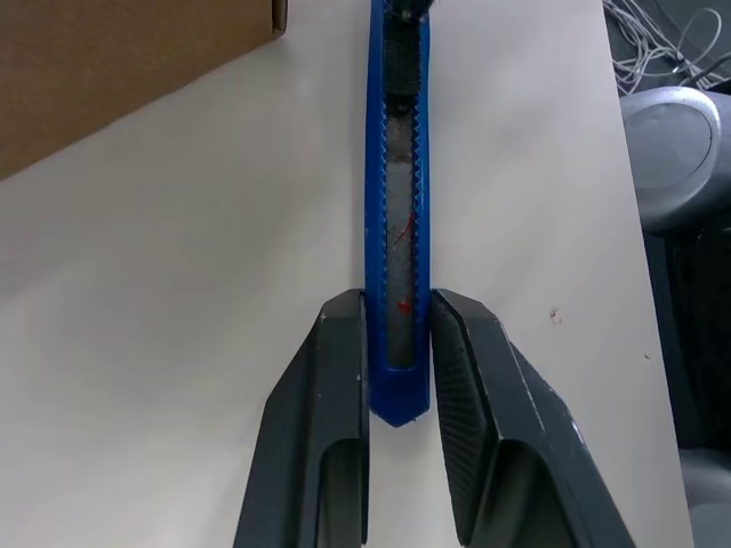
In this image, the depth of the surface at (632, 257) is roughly 0.13 m.
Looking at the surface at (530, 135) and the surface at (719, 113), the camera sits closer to the surface at (530, 135).
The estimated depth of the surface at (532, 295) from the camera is 0.12 m.
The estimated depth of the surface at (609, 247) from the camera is 0.13 m.
